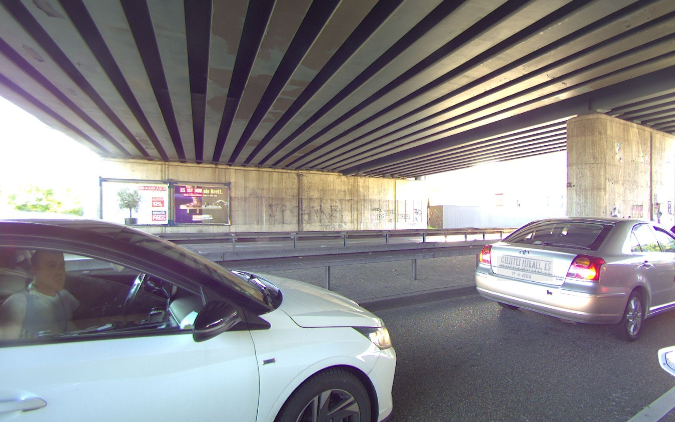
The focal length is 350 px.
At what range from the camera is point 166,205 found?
22.8m

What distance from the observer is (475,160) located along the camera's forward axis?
2590 centimetres

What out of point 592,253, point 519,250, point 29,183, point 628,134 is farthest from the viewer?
point 29,183

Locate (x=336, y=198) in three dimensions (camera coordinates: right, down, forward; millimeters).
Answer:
(-326, -1223, 29306)

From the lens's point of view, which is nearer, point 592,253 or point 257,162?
point 592,253

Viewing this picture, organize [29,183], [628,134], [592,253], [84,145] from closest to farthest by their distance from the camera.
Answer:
[592,253]
[628,134]
[84,145]
[29,183]

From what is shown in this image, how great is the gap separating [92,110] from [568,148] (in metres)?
17.6

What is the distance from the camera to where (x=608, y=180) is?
40.7ft

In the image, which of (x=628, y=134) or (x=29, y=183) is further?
(x=29, y=183)

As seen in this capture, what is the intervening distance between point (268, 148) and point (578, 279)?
18.6 m

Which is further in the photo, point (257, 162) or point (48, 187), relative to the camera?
point (48, 187)

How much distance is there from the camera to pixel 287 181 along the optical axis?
2711cm

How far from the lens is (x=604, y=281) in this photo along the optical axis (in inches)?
155

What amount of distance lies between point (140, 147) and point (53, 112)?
826 centimetres

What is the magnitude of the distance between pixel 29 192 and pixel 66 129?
120ft

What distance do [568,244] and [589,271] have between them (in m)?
0.42

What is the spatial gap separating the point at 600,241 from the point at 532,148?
19.8m

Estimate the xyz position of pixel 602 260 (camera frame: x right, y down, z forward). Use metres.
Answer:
(3.01, 0.52, 3.99)

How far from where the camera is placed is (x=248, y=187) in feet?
83.7

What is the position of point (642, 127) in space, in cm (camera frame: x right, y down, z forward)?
(1217, -335, 1394)

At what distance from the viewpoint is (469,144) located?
1956 centimetres

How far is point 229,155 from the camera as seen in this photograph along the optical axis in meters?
25.5

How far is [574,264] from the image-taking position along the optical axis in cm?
407
